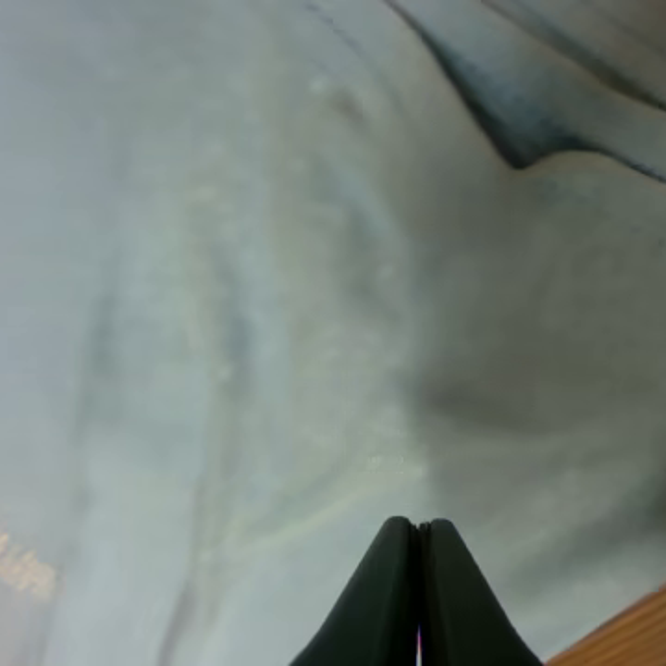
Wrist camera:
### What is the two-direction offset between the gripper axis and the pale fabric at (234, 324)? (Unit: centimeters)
left 4.5cm, up 1.2cm

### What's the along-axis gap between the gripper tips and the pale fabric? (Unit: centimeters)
6.2cm

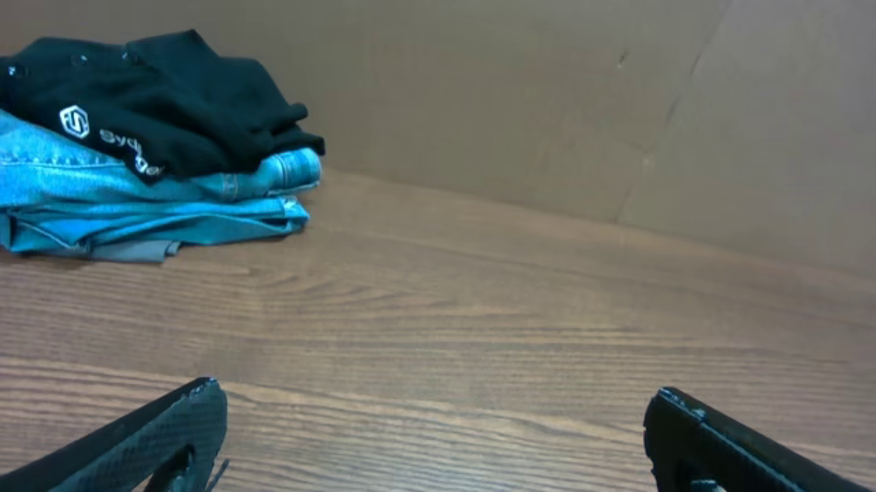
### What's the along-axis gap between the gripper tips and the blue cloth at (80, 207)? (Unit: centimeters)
22.7cm

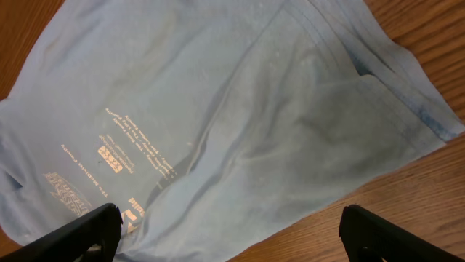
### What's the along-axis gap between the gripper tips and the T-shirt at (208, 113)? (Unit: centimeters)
15.9cm

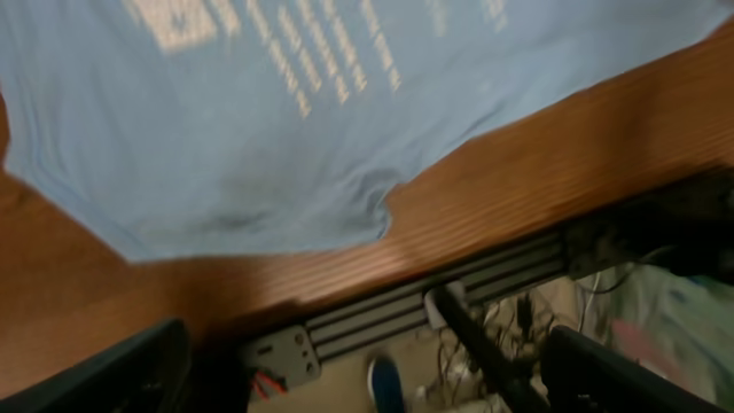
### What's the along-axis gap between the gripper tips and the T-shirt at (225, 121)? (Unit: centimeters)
26.8cm

